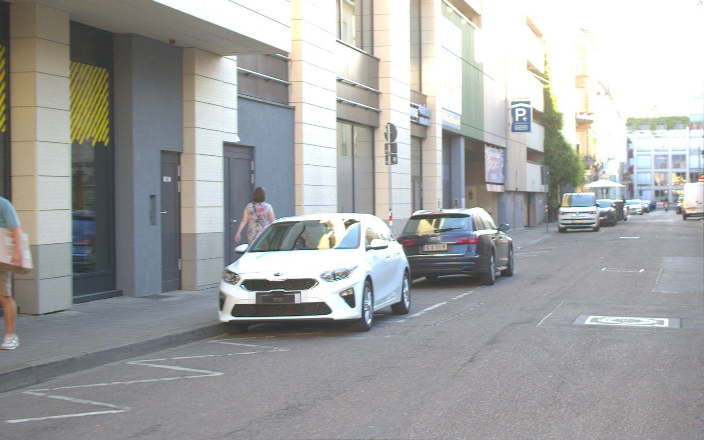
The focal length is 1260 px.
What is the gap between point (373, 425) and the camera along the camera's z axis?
28.4 feet

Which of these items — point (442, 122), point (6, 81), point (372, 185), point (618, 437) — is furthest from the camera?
point (442, 122)

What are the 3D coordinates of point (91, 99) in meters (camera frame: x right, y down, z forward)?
(-3.60, -1.61, 17.51)

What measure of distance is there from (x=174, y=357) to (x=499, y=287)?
10582mm

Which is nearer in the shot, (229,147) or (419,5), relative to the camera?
(229,147)

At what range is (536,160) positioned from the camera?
65350mm

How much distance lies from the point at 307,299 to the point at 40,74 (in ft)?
14.5

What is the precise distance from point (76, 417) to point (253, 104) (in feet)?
47.0

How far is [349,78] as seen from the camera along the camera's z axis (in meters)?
29.9

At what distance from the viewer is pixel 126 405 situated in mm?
9679

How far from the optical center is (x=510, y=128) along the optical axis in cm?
5688

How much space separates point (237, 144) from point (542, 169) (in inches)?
1859

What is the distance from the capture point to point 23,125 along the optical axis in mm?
15589

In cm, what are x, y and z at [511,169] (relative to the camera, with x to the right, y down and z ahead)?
(737, -211, 5727)

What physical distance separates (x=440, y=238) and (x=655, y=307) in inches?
227

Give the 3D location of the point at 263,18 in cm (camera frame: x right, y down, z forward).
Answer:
(-131, -298, 1918)

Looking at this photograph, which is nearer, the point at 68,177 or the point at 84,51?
the point at 68,177

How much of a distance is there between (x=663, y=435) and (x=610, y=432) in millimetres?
347

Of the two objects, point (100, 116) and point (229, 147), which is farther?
point (229, 147)

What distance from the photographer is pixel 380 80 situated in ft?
110

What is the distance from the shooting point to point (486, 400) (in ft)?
31.8

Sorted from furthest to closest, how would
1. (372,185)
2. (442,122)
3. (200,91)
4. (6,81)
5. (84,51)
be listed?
1. (442,122)
2. (372,185)
3. (200,91)
4. (84,51)
5. (6,81)

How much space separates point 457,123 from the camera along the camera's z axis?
43627 mm
